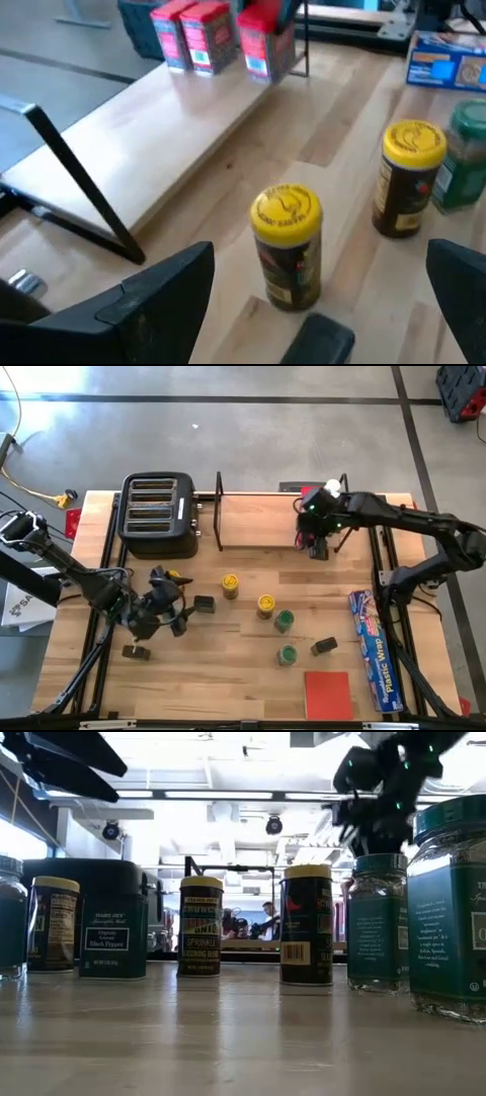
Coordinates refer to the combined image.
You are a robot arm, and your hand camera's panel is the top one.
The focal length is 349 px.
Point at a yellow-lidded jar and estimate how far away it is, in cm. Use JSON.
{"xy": [285, 246], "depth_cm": 22.8}
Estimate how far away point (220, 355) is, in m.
0.277
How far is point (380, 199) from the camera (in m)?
0.320
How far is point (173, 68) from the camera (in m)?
0.533
